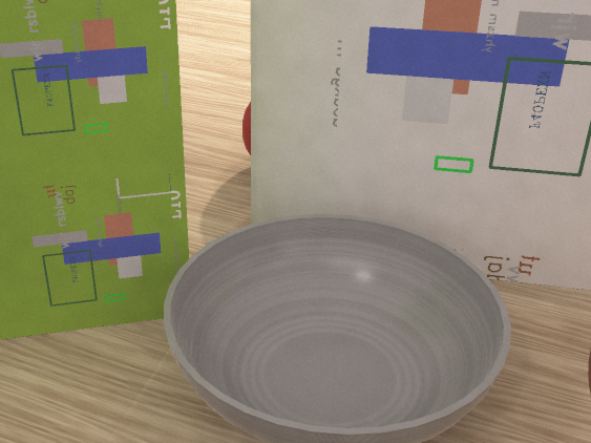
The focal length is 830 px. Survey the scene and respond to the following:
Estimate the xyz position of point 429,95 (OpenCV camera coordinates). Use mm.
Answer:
(65, -62, 410)

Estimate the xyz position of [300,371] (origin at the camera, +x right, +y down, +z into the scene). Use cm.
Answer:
(0.2, 7.0, 39.1)

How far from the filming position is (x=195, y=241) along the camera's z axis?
486mm

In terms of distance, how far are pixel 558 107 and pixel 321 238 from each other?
0.431 feet

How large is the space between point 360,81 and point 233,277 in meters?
0.12

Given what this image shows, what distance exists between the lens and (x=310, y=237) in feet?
1.42

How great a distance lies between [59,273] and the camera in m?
0.40

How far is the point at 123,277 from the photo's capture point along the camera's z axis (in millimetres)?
406

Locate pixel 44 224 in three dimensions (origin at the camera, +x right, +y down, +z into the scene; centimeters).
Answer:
(-11.6, 0.1, 37.9)

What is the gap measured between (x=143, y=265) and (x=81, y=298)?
35mm

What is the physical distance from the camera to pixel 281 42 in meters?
0.41

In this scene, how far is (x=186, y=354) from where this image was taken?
363 millimetres

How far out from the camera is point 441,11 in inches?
15.25

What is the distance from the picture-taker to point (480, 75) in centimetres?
40.1

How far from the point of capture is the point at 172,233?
0.40 metres
